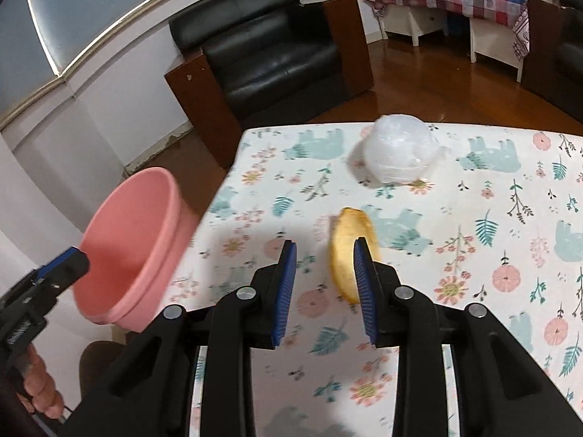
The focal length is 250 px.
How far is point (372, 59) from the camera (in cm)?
160.7
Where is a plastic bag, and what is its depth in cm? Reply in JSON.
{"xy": [400, 147], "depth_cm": 17.3}
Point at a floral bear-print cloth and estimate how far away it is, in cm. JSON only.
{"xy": [523, 223], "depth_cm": 14.7}
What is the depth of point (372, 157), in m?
0.19
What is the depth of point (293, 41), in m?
1.17
